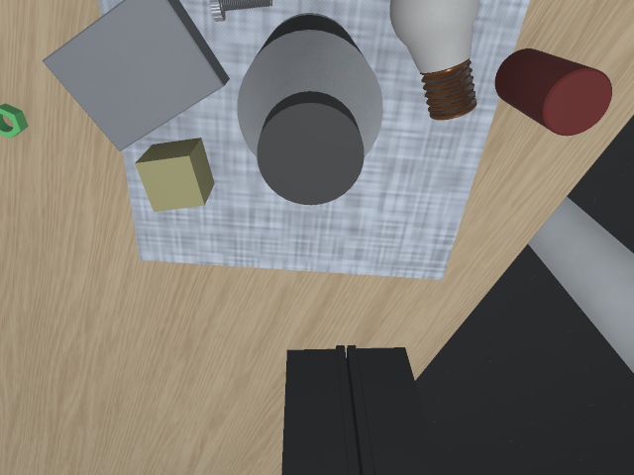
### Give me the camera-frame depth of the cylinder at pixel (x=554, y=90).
~18.6 cm

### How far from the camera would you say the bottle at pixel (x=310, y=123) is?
~11.2 cm

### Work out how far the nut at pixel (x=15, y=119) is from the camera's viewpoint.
~24.2 cm

